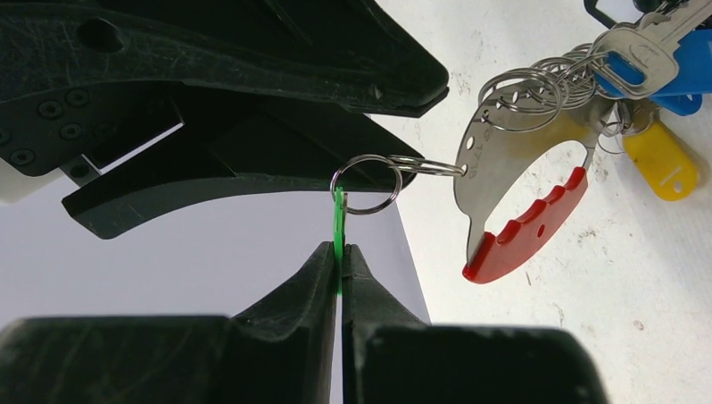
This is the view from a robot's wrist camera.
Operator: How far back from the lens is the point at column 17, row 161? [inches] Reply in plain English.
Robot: The estimated depth of the point at column 17, row 161 from the camera is 4.5 inches.
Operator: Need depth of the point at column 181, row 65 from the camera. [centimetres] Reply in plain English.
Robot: The point at column 181, row 65 is at a depth of 8.9 centimetres.
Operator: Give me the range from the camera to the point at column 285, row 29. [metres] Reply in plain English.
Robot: The depth of the point at column 285, row 29 is 0.093 metres.
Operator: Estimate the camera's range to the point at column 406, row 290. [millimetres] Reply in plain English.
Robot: The distance from the camera to the point at column 406, row 290 is 724 millimetres.
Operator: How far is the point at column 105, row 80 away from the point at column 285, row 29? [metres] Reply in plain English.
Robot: The estimated distance from the point at column 285, row 29 to the point at column 105, row 80 is 0.044 metres.
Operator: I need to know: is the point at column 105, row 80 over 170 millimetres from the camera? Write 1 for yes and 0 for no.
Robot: 0
